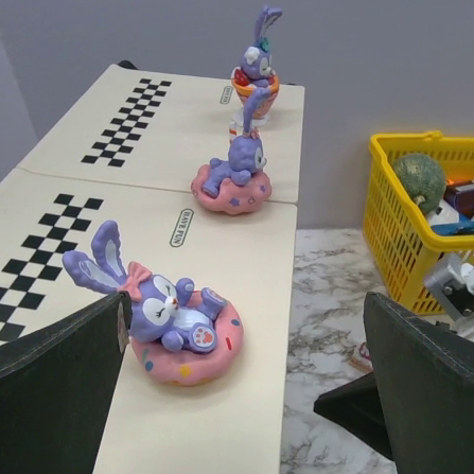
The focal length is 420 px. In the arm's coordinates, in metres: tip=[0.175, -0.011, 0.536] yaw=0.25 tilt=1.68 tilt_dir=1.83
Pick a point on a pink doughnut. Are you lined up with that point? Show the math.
Pink doughnut: at (191, 367)
Spot straight below the gripper: (236, 419)
Error right in the image ≈ -0.026 m
Error up in the image ≈ 0.021 m
Image right, in the arm's axes = (cos(yaw), sin(yaw)) = (cos(0.25), sin(0.25)) = (0.969, 0.247)
Image up, in the arm's axes = (-sin(yaw), cos(yaw)) = (-0.247, 0.969)
Move = error right · image right + error up · image up = -0.026 · (0.969, 0.247) + 0.021 · (-0.247, 0.969) = (-0.030, 0.014) m
Target = tip + move = (0.175, -0.011) + (-0.030, 0.014) = (0.145, 0.003) m
Distance to move = √((-0.030)² + 0.014²) = 0.033 m
Lined up (within 0.02 m)? 0.033 ≥ 0.02, so no
